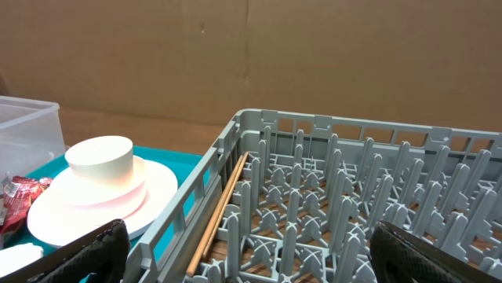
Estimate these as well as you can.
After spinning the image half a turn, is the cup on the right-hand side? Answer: yes
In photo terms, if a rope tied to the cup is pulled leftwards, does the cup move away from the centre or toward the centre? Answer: away from the centre
